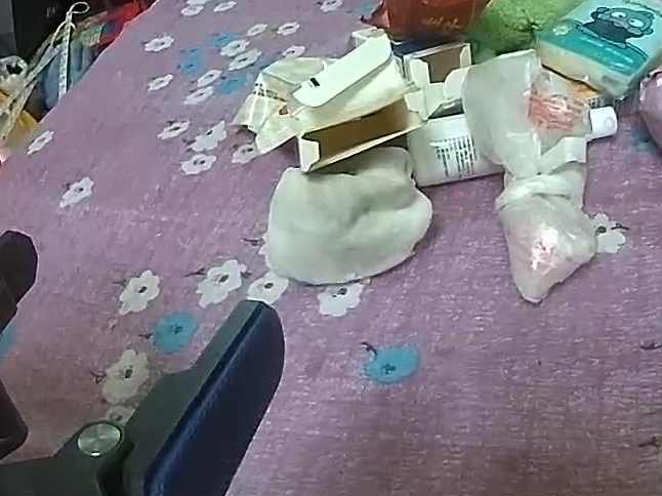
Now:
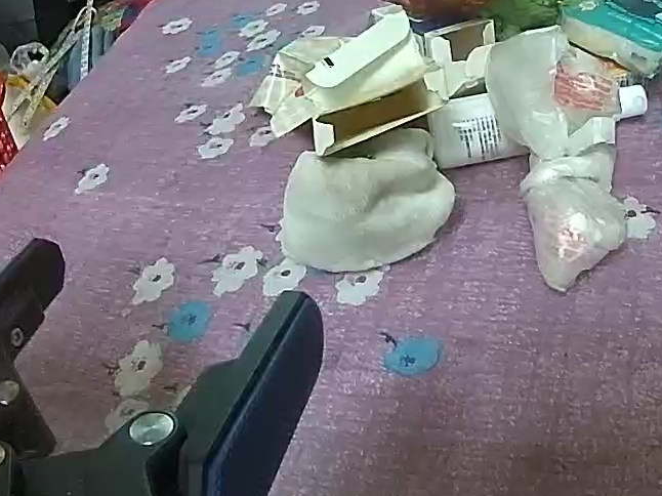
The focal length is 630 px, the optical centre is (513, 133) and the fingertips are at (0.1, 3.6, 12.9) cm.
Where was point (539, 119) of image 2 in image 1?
[514, 139]
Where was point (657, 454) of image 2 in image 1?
[628, 456]
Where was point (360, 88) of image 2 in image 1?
[343, 108]
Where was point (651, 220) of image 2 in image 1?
[620, 236]
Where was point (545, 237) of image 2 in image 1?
[519, 251]
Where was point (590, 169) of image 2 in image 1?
[562, 187]
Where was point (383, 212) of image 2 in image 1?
[364, 227]
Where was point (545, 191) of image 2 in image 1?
[518, 207]
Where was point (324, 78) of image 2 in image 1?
[310, 97]
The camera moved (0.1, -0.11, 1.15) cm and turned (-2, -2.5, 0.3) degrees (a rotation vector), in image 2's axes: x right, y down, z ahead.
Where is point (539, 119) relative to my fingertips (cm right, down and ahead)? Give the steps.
Match in image 1: (514, 139)
Lens distortion: small
Without the rotation = (514, 139) rotated by (2, 2.5, -0.3) degrees = (541, 117)
Shift in x = 541 - 539 = 2 px, too small to triangulate
Depth by eye ≈ 24.1 cm
Right of the camera = (x - centre x) · depth / focal length = (539 - 513) · 24.1 / 630 = 1.0 cm
Down from the camera = (y - centre y) · depth / focal length = (119 - 133) · 24.1 / 630 = -0.5 cm
From the fingertips = (right, down, depth) - fingertips = (1.0, -0.5, 24.1) - (0.1, 3.6, 12.9) = (0.9, -4.1, 11.2) cm
Between the fingers? no
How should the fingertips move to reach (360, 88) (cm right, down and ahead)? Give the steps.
Match in image 1: (343, 108)
Lens distortion: too large to triangulate
Depth by eye ≈ 21.5 cm
Right of the camera = (x - centre x) · depth / focal length = (360 - 513) · 21.5 / 630 = -5.2 cm
Down from the camera = (y - centre y) · depth / focal length = (88 - 133) · 21.5 / 630 = -1.5 cm
From the fingertips = (right, down, depth) - fingertips = (-5.2, -1.5, 21.5) - (0.1, 3.6, 12.9) = (-5.3, -5.1, 8.6) cm
Between the fingers? no
